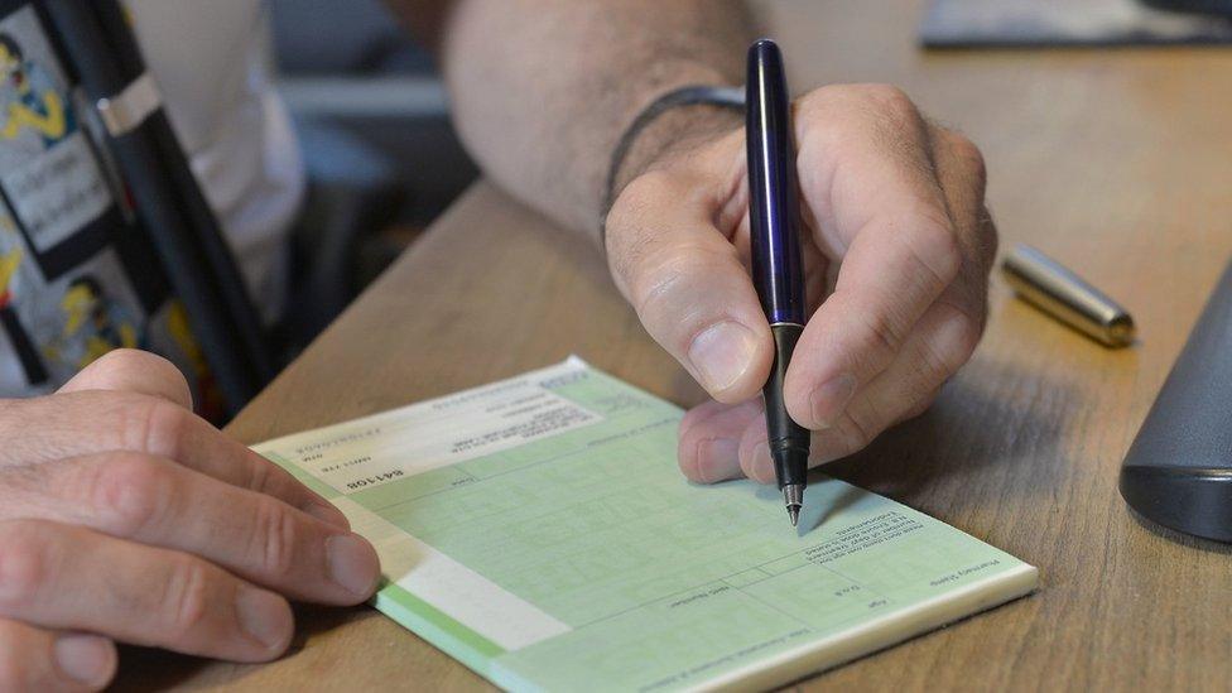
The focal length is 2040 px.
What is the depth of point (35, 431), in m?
0.472
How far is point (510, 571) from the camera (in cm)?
47.2
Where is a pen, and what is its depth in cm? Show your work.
Pixel: (775, 255)
Endpoints: (764, 39), (794, 524)
Apparent size = sqrt((794 - 764)**2 + (524 - 39)**2) = 486 px
Actual size ~ 12.5 cm
Distance = focal length * actual size / apparent size = 2040 * 12.5 / 486 = 52.5 cm
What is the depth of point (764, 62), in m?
0.566
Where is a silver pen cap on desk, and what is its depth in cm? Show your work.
Pixel: (1067, 297)
Endpoints: (1005, 258), (1132, 340)
Apparent size = sqrt((1132 - 1005)**2 + (340 - 258)**2) = 151 px
Actual size ~ 4.6 cm
Distance = focal length * actual size / apparent size = 2040 * 4.6 / 151 = 62.1 cm
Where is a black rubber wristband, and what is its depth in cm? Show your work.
Pixel: (649, 118)
Endpoints: (598, 222), (711, 85)
Apparent size = sqrt((711 - 598)**2 + (222 - 85)**2) = 178 px
Actual size ~ 5.8 cm
Distance = focal length * actual size / apparent size = 2040 * 5.8 / 178 = 66.5 cm
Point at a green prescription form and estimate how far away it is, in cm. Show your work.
Pixel: (626, 547)
Endpoints: (260, 452), (1030, 591)
Apparent size = sqrt((1030 - 260)**2 + (591 - 452)**2) = 782 px
Actual size ~ 18.5 cm
Distance = focal length * actual size / apparent size = 2040 * 18.5 / 782 = 48.3 cm
